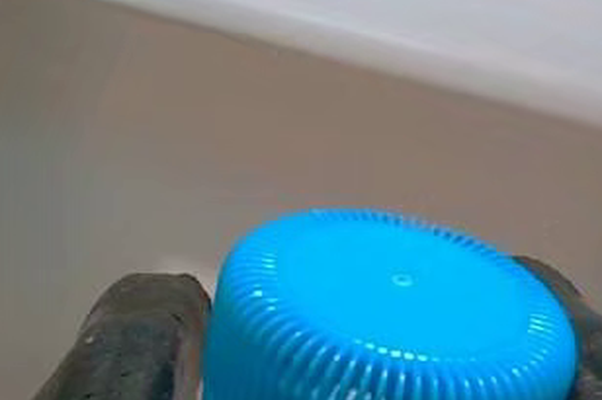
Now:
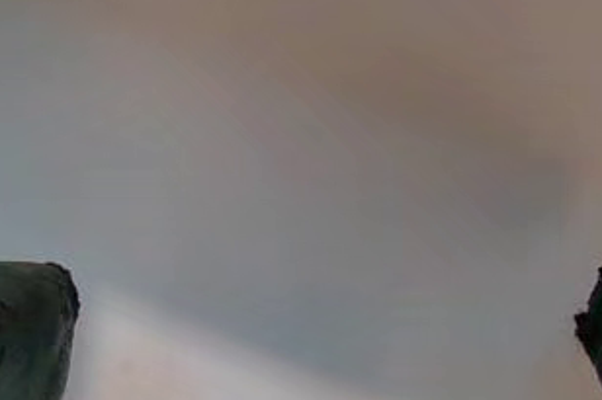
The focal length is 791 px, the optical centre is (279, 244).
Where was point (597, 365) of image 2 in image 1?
on the gripper
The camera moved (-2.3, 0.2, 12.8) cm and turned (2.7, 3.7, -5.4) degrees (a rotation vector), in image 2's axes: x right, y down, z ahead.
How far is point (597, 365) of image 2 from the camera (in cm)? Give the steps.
Match in image 1: it moves with the camera, so can't triangulate
Depth by eye ≈ 9.8 cm
